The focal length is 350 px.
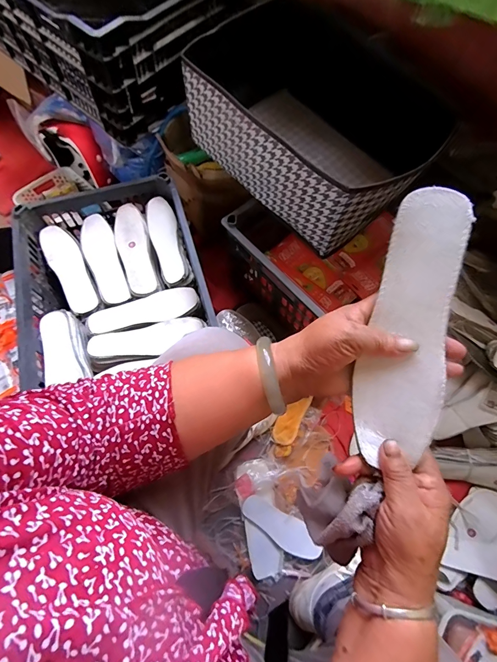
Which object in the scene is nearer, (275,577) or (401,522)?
(401,522)

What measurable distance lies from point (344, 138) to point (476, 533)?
0.92 metres

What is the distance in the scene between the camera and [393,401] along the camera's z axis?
0.977 ft

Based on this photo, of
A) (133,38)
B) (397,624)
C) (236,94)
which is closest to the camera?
(397,624)

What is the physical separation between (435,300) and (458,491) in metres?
0.67

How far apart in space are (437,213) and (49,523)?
0.35 m

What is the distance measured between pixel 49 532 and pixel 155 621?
0.09 metres

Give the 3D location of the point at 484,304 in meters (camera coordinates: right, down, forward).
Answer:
(0.523, -0.059, 0.766)

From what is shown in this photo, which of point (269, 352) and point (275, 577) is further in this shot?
point (275, 577)

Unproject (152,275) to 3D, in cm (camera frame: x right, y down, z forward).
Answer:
(-20.8, -12.0, 75.0)

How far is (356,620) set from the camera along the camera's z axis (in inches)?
10.81

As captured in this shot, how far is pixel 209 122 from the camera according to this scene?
2.184ft

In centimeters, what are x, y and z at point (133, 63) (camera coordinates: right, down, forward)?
(-22.1, -51.5, 66.4)

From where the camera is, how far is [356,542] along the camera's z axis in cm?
28.9

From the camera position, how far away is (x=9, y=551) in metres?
0.18

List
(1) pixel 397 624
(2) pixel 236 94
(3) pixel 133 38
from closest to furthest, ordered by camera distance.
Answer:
(1) pixel 397 624
(3) pixel 133 38
(2) pixel 236 94

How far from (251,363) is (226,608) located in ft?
0.64

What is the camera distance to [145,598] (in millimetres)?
219

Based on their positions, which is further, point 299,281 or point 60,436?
point 299,281

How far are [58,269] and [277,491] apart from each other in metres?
0.70

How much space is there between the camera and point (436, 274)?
27.7cm

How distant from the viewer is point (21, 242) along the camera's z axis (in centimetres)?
70.7

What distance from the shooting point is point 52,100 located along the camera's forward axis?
0.93 meters
